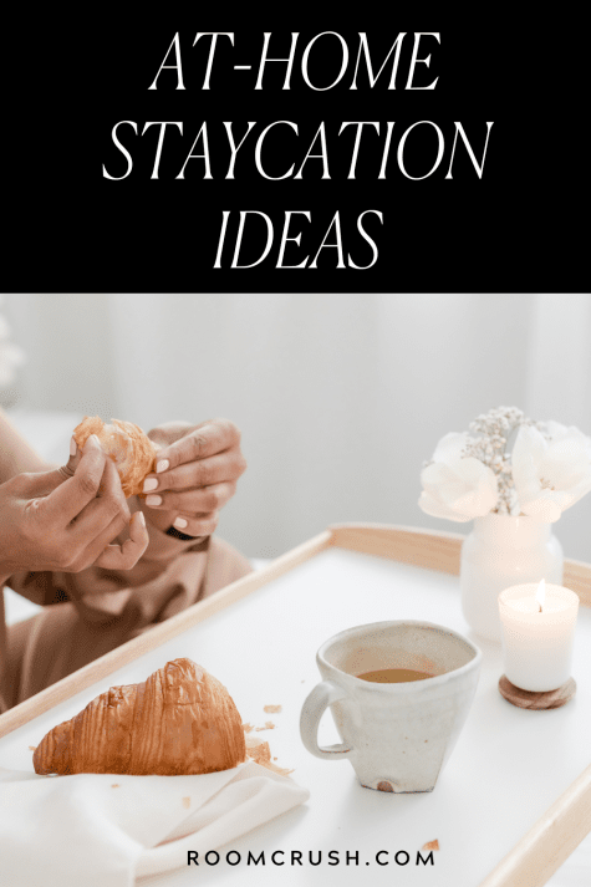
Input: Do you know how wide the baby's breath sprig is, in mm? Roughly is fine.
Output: 69
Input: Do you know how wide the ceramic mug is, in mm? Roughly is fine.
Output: 112
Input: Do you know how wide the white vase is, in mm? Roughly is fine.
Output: 88
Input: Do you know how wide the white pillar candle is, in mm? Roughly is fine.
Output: 54
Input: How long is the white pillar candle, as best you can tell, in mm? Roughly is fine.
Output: 83
